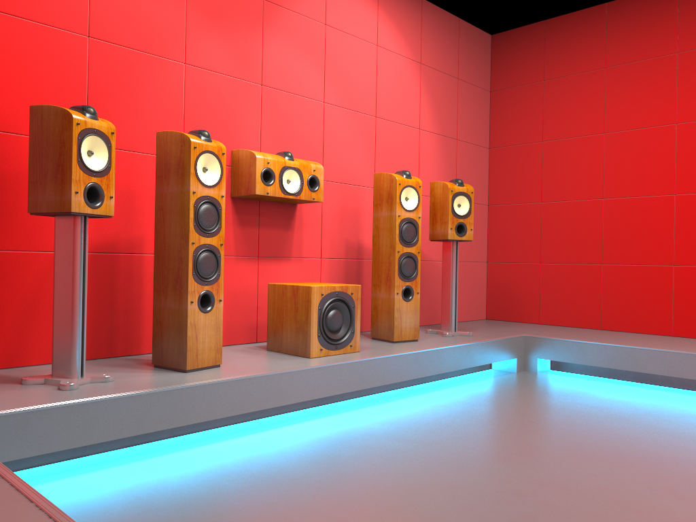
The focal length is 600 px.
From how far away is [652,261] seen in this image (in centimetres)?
435

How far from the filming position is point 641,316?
4391mm

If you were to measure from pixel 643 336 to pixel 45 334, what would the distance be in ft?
12.2

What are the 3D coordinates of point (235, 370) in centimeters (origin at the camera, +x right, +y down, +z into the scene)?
(-49, 48, 262)

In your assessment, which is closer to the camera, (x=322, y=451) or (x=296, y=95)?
(x=322, y=451)

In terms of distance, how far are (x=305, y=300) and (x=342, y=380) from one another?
0.44 metres

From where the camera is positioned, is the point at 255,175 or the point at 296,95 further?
the point at 296,95

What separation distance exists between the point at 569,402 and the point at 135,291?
7.68 ft

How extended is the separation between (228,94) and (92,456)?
2.01 meters

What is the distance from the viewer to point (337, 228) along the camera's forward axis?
396cm

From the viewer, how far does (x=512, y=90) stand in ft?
16.9

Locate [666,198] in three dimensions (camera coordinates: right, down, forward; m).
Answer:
(2.26, -0.45, 4.29)

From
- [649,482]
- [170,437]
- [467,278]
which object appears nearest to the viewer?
[649,482]

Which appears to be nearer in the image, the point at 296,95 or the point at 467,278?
the point at 296,95

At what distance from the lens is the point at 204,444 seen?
7.83 ft

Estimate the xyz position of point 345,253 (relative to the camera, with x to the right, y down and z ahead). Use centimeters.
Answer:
(-2, -5, 402)

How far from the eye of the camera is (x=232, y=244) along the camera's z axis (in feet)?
11.1

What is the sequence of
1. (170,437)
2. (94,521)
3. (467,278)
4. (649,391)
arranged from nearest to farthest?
1. (94,521)
2. (170,437)
3. (649,391)
4. (467,278)

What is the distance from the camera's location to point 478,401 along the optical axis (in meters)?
3.22

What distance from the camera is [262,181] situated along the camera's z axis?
3231 millimetres

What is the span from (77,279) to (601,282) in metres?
3.77

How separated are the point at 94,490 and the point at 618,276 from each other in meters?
3.90

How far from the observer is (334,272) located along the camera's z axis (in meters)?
3.95
